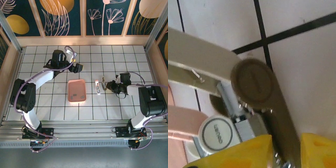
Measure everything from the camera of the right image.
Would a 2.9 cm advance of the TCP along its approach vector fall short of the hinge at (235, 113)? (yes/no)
no
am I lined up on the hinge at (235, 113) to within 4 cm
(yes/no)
yes
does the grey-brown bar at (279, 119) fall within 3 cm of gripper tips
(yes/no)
yes
